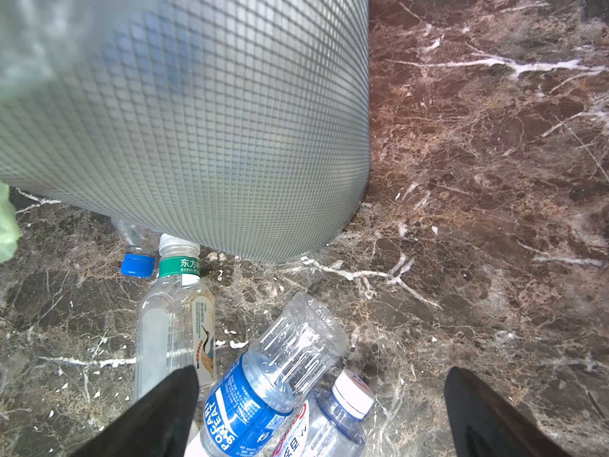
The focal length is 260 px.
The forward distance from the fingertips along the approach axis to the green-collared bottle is 11.4 cm.
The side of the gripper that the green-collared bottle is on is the left.
